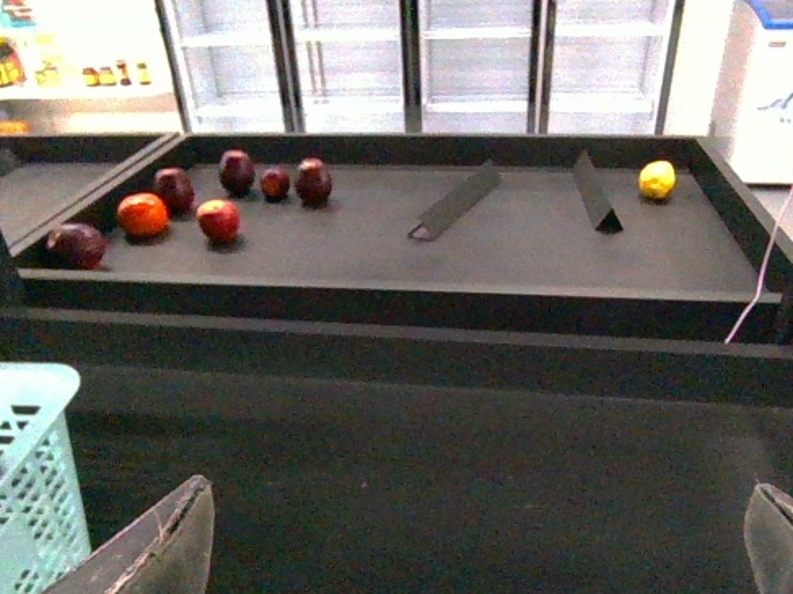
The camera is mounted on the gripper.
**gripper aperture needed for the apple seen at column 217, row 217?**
Close to 0.066m.

